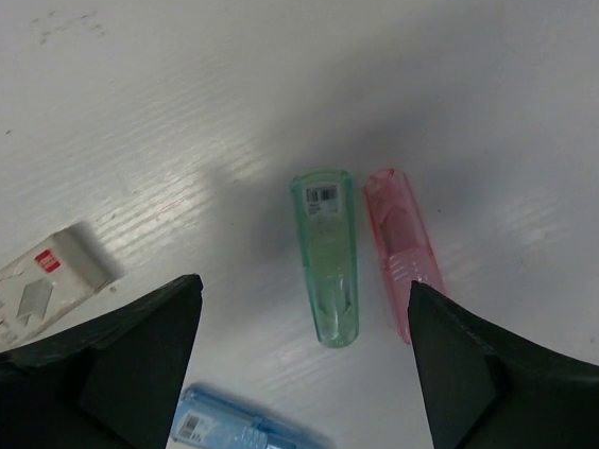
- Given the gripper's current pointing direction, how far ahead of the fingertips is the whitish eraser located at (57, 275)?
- about 0.017 metres
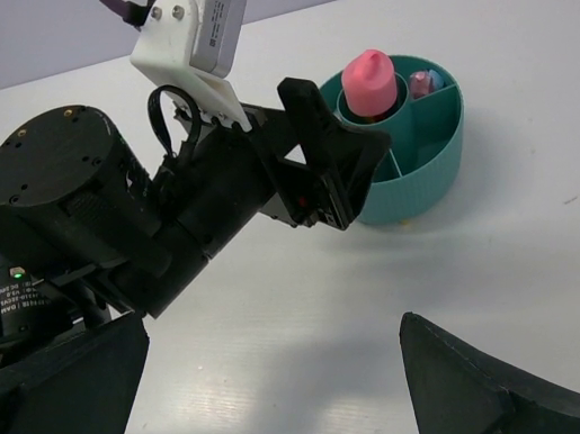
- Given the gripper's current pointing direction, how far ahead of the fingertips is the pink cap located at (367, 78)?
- about 0.249 metres
